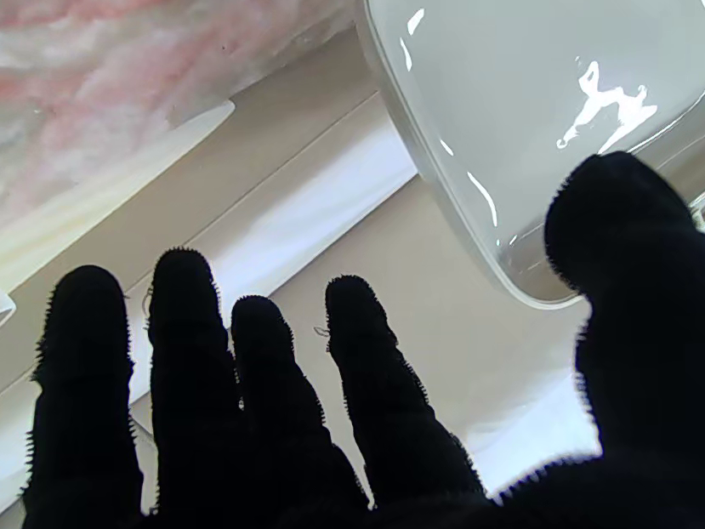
The depth of the spot at column 666, row 223 is 2.7 inches.
The distance separating the spot at column 410, row 389 and the spot at column 122, row 26 is roughly 10.4 inches.
The spot at column 45, row 440 lies at roughly 3.3 inches from the camera.
Measured from the camera, the farther of the spot at column 270, row 145 and the spot at column 410, row 389 is the spot at column 270, row 145.
The distance separating the spot at column 537, row 383 and the spot at column 270, row 145 is roughly 12.2 inches.
